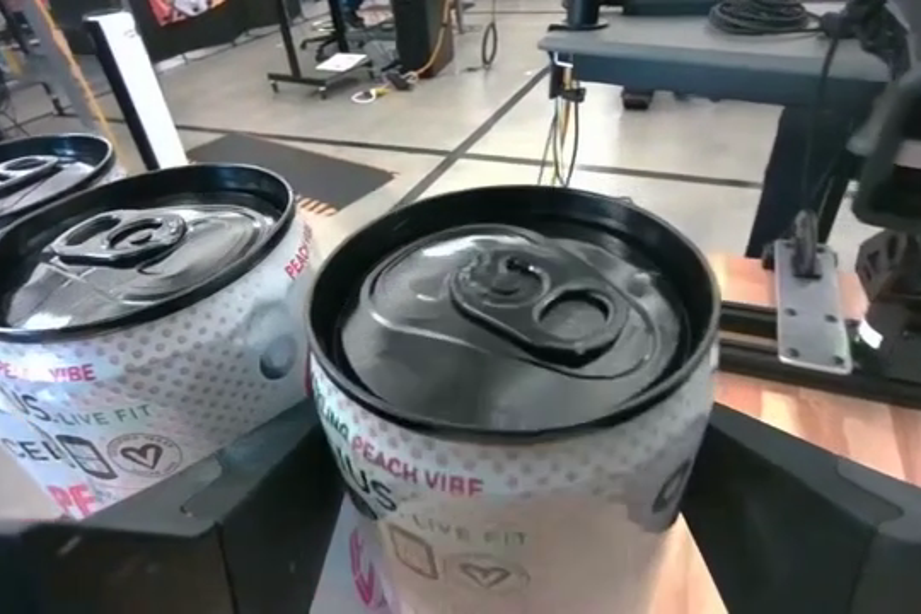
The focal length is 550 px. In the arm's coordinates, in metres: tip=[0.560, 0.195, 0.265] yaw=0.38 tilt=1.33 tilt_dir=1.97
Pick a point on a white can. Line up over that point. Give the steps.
White can: pixel (130, 299)
Spot straight below the gripper: (506, 408)
Error right in the picture: about -0.055 m
Error up in the picture: about -0.011 m (measured in the arm's xy plane; from this camera angle, the point appears above the landing spot)
Picture right, in the arm's axes = (cos(yaw), sin(yaw)) = (cos(0.38), sin(0.38)) = (0.929, 0.371)
Picture up, in the arm's axes = (-sin(yaw), cos(yaw)) = (-0.371, 0.929)
Move = error right * picture right + error up * picture up = -0.055 * (0.929, 0.371) + (-0.011) * (-0.371, 0.929) = (-0.047, -0.031) m
Goal = tip + move = (0.560, 0.195) + (-0.047, -0.031) = (0.513, 0.164) m
Length of the move = sqrt((-0.047)^2 + (-0.031)^2) = 0.056 m
Lined up before moving (within 0.02 m)? 0.056 >= 0.02, so no
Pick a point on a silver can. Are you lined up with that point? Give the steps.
Silver can: pixel (512, 316)
Spot straight below the gripper: (506, 408)
Error right in the picture: about 0.001 m
Error up in the picture: about -0.017 m (measured in the arm's xy plane; from this camera angle, the point appears above the landing spot)
Picture right, in the arm's axes = (cos(yaw), sin(yaw)) = (cos(0.38), sin(0.38)) = (0.929, 0.371)
Picture up, in the arm's axes = (-sin(yaw), cos(yaw)) = (-0.371, 0.929)
Move = error right * picture right + error up * picture up = 0.001 * (0.929, 0.371) + (-0.017) * (-0.371, 0.929) = (0.007, -0.015) m
Goal = tip + move = (0.560, 0.195) + (0.007, -0.015) = (0.567, 0.180) m
Length of the move = sqrt(0.007^2 + (-0.015)^2) = 0.017 m
Lined up (within 0.02 m)? 0.017 < 0.02, so yes
